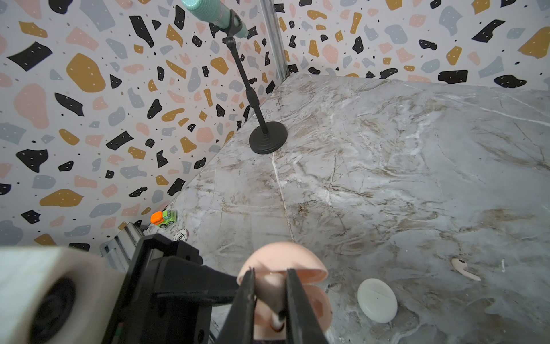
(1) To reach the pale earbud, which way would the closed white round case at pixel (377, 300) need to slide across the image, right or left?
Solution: Left.
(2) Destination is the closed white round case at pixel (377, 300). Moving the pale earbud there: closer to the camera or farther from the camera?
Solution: Farther.
